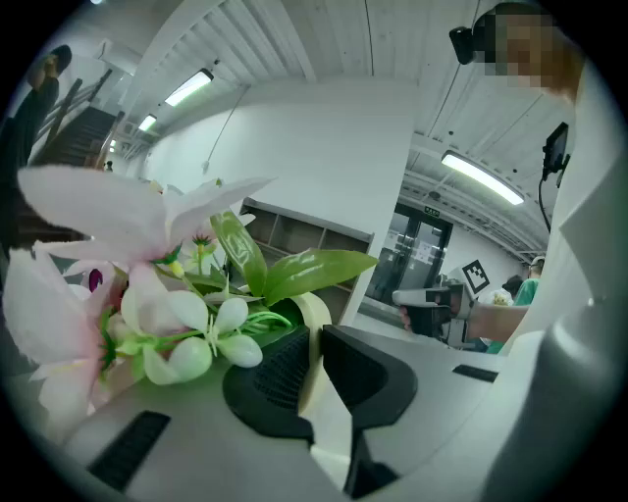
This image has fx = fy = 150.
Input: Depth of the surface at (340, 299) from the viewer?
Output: 0.866 m from the camera.
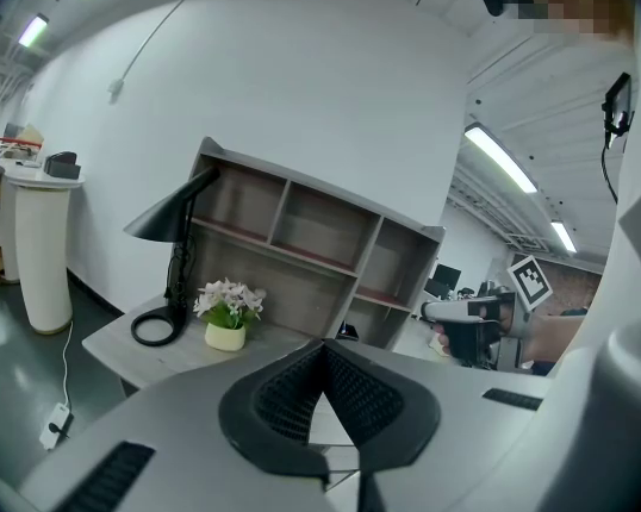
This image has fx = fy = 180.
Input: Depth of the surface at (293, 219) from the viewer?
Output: 0.661 m from the camera.
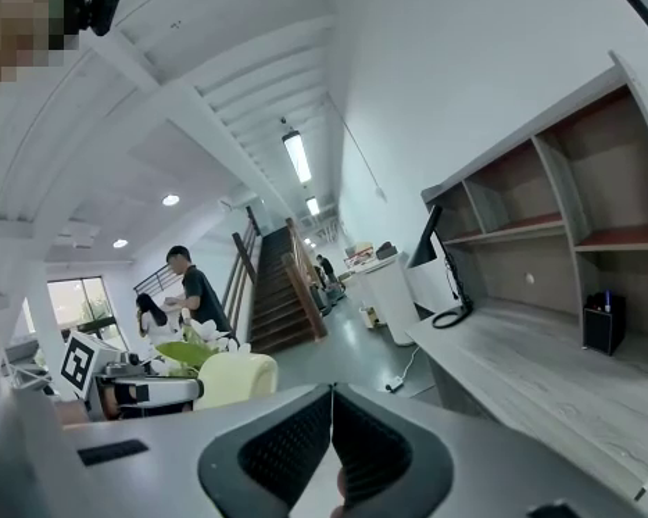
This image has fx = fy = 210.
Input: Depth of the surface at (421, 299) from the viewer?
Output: 2.078 m from the camera.
